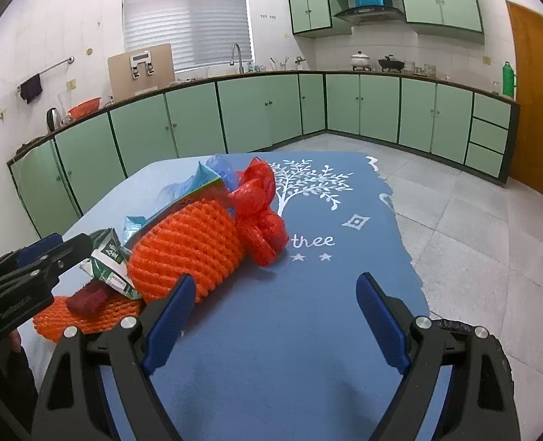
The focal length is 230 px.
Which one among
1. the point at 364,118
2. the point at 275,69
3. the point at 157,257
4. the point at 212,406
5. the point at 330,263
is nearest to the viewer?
the point at 212,406

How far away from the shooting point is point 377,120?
197.7cm

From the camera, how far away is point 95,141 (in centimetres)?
112.4

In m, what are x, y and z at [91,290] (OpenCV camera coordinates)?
(-0.172, 0.068, 0.160)

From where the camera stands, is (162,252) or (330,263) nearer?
(162,252)

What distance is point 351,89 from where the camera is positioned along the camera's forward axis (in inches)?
79.82

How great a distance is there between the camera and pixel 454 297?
0.625 m

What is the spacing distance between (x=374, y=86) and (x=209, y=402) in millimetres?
2470

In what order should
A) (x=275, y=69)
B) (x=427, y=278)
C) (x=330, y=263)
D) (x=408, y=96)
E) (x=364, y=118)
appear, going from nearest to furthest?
(x=330, y=263) → (x=427, y=278) → (x=408, y=96) → (x=364, y=118) → (x=275, y=69)

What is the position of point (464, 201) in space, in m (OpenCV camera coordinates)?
(1.280, -0.122, 1.111)

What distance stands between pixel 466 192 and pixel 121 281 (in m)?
1.864

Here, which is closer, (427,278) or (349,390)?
(349,390)

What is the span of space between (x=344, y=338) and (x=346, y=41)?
321.0 centimetres

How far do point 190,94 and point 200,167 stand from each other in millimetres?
1636

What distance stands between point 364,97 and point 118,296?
2490mm

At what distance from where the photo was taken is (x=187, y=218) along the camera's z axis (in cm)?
17.7

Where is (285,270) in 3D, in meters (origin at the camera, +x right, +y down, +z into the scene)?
(0.013, 0.047, 0.214)

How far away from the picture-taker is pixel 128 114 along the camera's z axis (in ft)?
4.041

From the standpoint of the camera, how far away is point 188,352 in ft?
0.485

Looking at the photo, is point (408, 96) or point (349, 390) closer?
point (349, 390)

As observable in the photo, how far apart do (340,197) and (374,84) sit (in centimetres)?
218.8

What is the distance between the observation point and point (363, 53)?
2.063 metres

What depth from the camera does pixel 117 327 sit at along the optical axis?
0.205 ft
